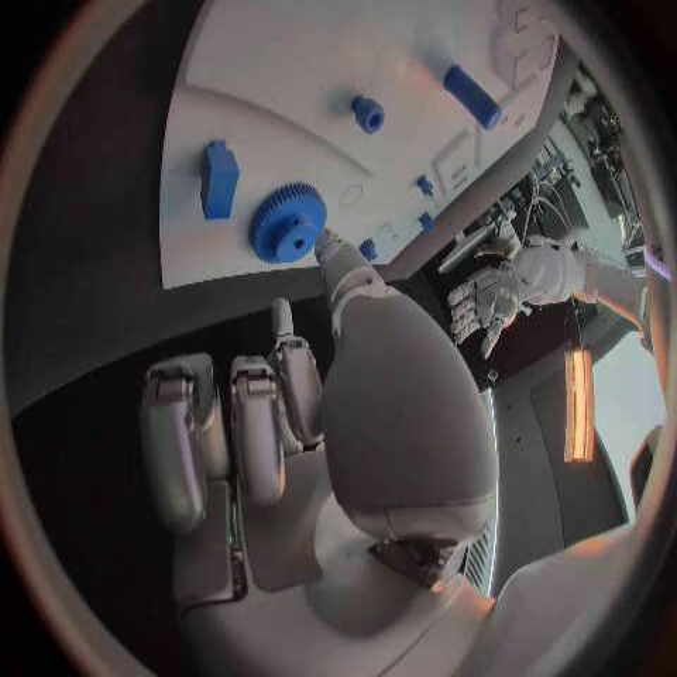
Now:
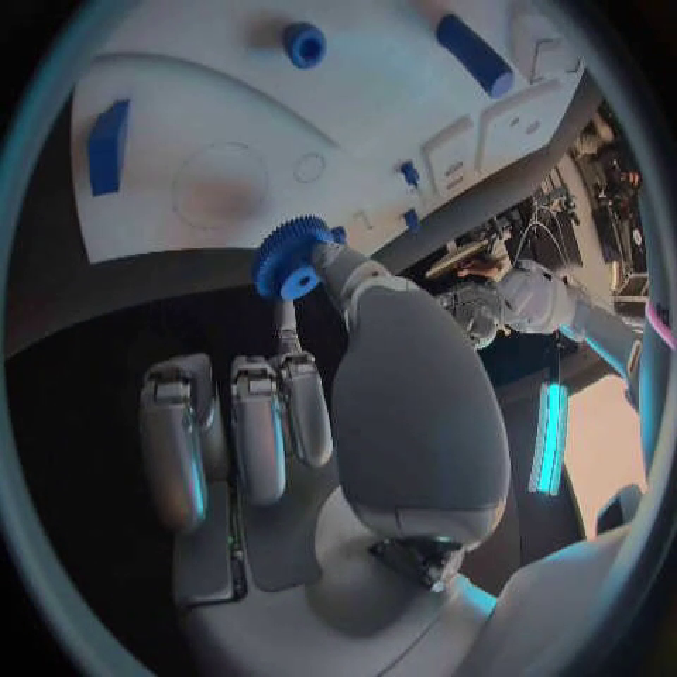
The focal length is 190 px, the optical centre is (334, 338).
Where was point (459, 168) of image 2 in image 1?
[462, 170]
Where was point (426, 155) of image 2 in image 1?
[436, 167]
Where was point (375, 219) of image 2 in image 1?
[399, 227]
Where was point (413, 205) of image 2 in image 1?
[427, 209]
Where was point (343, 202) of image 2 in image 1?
[373, 218]
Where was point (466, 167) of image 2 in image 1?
[468, 167]
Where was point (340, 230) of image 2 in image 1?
[370, 242]
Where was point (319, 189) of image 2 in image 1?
[357, 211]
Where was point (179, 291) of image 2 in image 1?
[234, 314]
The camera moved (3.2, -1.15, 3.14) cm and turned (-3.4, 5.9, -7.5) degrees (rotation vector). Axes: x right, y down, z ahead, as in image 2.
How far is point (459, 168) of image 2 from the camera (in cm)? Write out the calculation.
Match in image 1: (462, 170)
Lens distortion: too large to triangulate
Depth ≈ 15.7 cm
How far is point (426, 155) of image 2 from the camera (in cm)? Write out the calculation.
Match in image 1: (436, 167)
Lens distortion: too large to triangulate
Depth ≈ 13.4 cm
